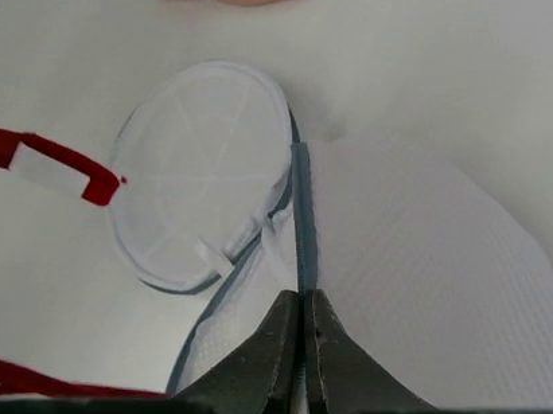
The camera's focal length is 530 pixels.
the surface at <12, 403> to the surface at <312, 86> straight line: 0.341 metres
Euclidean distance the surface at <280, 63> to the surface at <18, 121>: 0.257 metres
closest to lens, the surface at <495, 36> or the surface at <12, 403>: the surface at <12, 403>
the surface at <18, 121> depth value: 0.486 metres
direct distance the surface at <481, 39>–the surface at <495, 36>: 0.009 metres
the surface at <481, 39> depth (from camera): 0.317 metres
the surface at <280, 63> depth estimate: 0.377 metres
the surface at <312, 86> z distance from camera: 0.361 metres
